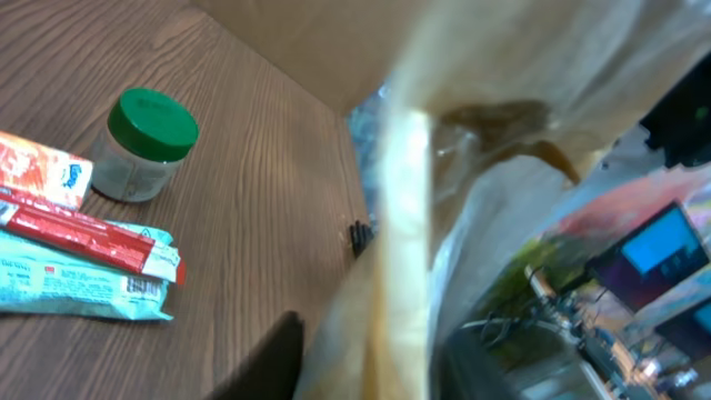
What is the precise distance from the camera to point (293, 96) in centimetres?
77.4

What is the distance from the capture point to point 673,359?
7.120ft

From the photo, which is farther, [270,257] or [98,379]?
[270,257]

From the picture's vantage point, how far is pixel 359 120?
0.96 metres

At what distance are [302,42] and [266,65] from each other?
0.09 m

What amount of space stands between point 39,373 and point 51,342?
1.9 cm

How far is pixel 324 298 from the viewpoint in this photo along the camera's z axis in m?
0.45

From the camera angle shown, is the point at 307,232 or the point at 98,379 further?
the point at 307,232

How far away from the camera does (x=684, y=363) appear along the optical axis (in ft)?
7.07

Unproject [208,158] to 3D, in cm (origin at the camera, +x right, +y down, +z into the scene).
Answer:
(-18.5, -5.3, 44.9)

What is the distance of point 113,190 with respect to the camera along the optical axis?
1.021ft

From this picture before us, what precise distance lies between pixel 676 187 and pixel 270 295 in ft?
5.30

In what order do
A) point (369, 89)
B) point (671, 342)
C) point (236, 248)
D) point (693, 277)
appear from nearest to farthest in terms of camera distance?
1. point (236, 248)
2. point (369, 89)
3. point (693, 277)
4. point (671, 342)

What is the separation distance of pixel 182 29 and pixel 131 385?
1.871 ft

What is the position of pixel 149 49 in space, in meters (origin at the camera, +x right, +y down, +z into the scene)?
(-0.289, -0.212, 0.500)

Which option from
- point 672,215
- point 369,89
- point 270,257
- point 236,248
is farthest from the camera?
point 672,215

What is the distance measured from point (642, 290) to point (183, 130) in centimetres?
178.7

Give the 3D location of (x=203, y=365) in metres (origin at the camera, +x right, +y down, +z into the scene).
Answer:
(-0.123, 0.132, 0.288)

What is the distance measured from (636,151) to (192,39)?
64.6 cm

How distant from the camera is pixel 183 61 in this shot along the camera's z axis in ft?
1.79

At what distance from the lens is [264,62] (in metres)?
0.77

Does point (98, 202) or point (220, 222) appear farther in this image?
point (220, 222)

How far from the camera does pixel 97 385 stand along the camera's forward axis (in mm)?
231
